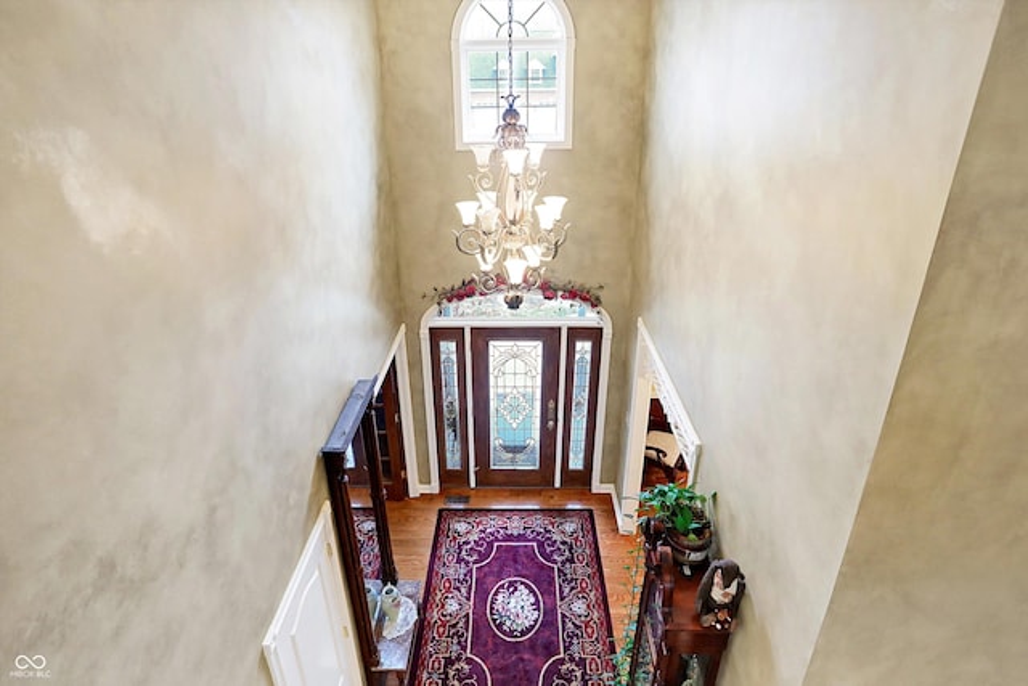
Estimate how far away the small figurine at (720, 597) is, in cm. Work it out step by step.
Endpoints: (729, 559), (709, 627)
Physical size ≈ 32.7 cm
Size in the image = √((729 − 709)² + (627 − 559)²) = 71 px
Focal length ≈ 620 px
Distance = focal length × physical size ÷ size in the image = 620 × 32.7 ÷ 71 = 285.5 cm
